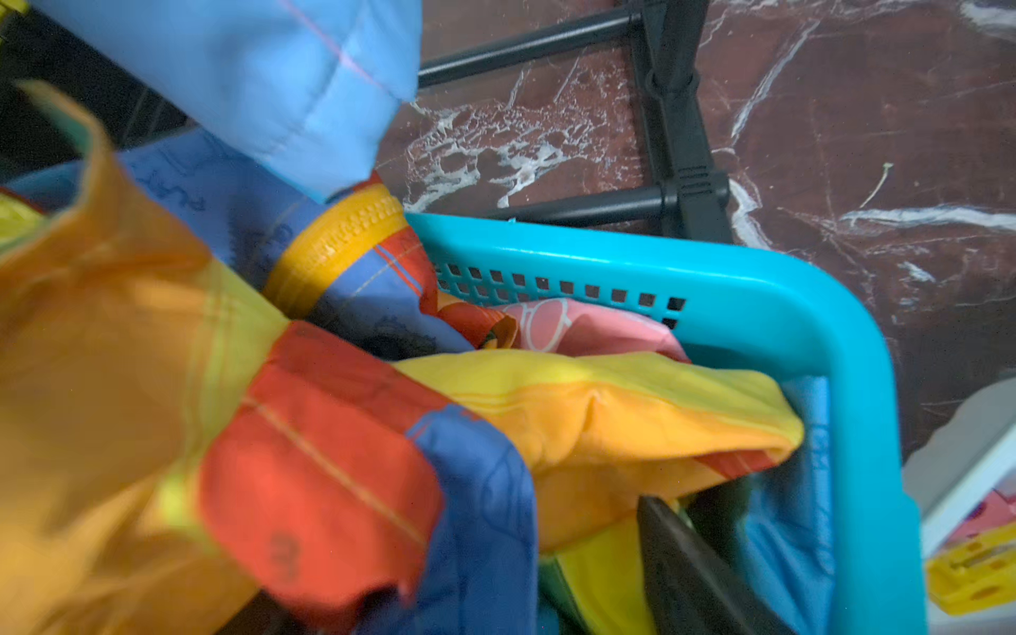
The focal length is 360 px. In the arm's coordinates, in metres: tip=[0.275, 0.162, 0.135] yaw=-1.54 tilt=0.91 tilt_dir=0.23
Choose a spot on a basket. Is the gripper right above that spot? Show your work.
Basket: pixel (753, 309)
Spot straight below the gripper: (552, 498)
Offset right in the picture ~ 0.083 m
Offset up in the picture ~ 0.059 m
Picture right, in the arm's axes = (cos(yaw), sin(yaw)) = (cos(-1.54), sin(-1.54)) = (0.031, -1.000)
Picture up, in the arm's axes = (-sin(yaw), cos(yaw)) = (1.000, 0.031)
Move = offset right * picture right + offset up * picture up = 0.083 * (0.031, -1.000) + 0.059 * (1.000, 0.031) = (0.062, -0.081) m
Target = tip + move = (0.275, 0.162) + (0.062, -0.081) = (0.337, 0.081) m
Distance to move = sqrt(0.062**2 + (-0.081)**2) = 0.102 m
Lined up (within 0.02 m)? 0.102 >= 0.02, so no
